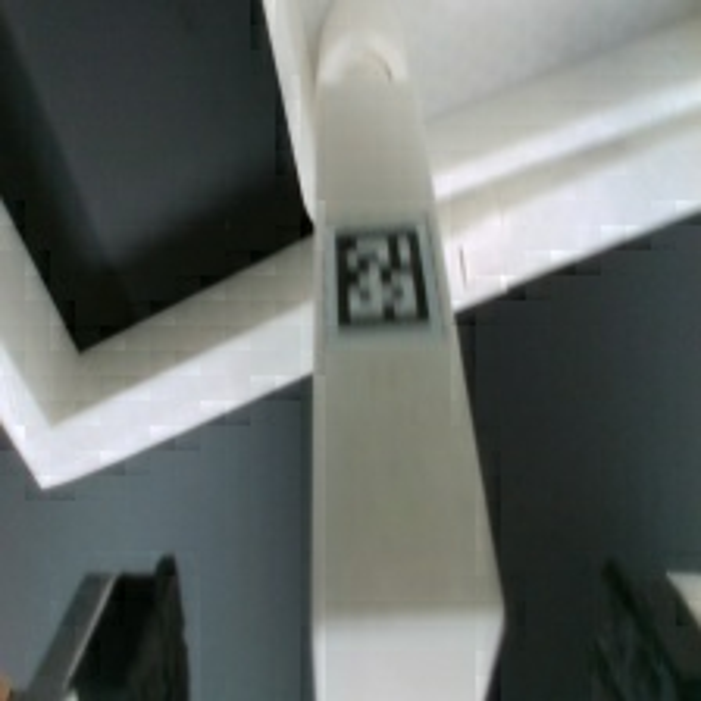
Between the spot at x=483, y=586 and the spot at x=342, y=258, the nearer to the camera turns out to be the spot at x=483, y=586.
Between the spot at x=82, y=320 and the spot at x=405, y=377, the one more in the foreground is the spot at x=405, y=377.
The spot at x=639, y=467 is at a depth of 0.274 meters.
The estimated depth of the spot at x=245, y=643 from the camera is 0.337 meters.
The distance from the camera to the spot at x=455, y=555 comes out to 0.084 meters.
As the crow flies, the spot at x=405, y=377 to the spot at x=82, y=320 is 0.201 meters.
